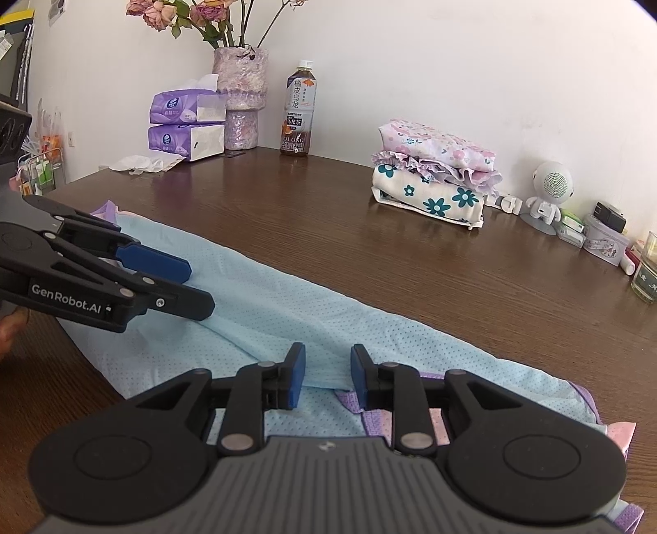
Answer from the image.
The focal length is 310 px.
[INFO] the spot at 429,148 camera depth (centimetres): 37.0
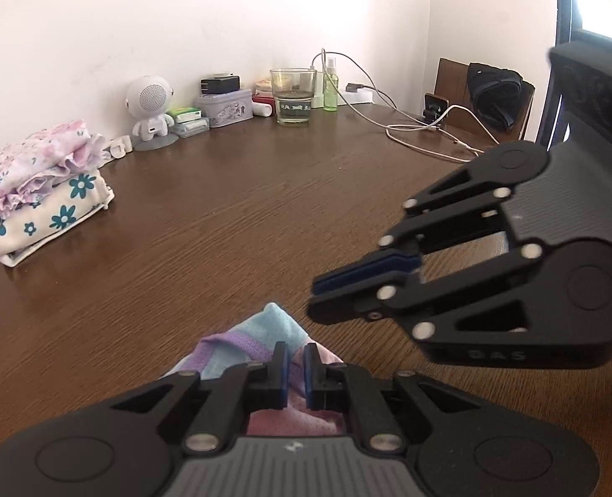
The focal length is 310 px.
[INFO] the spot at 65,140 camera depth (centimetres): 25.2
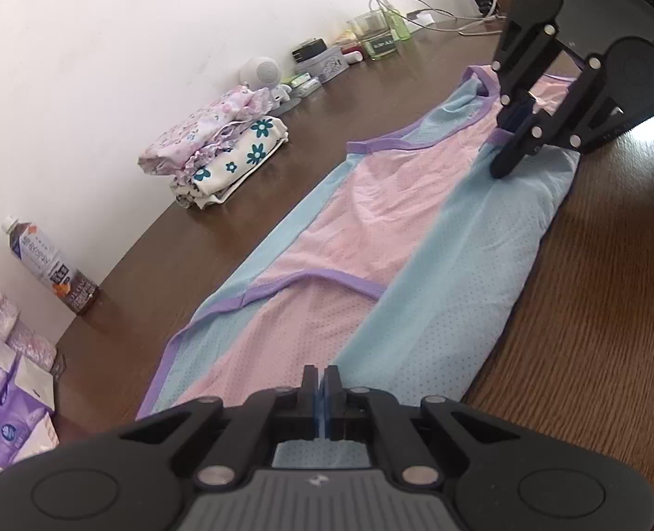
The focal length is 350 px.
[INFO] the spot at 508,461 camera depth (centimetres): 5.4
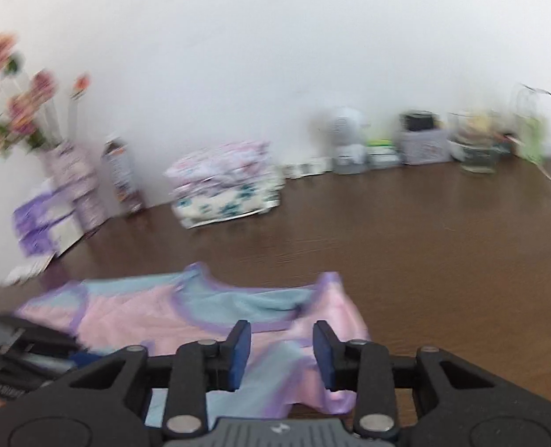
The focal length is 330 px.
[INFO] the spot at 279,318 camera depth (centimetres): 26.9
